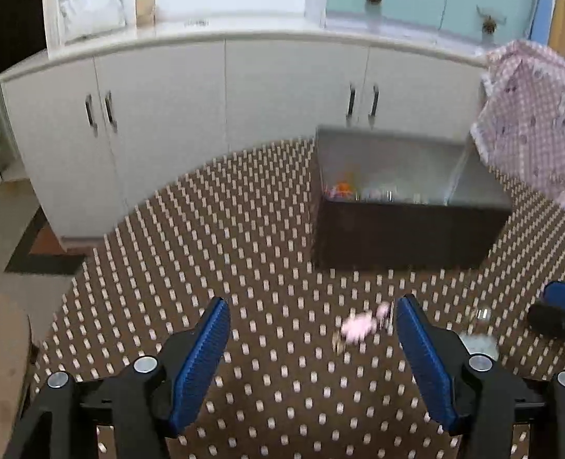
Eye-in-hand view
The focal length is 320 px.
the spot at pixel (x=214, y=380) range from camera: 0.163 m
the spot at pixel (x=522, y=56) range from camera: 0.657 m
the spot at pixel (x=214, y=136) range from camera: 0.861 m
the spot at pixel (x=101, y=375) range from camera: 0.157 m
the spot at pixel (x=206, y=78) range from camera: 0.746 m
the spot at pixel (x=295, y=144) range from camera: 0.354 m
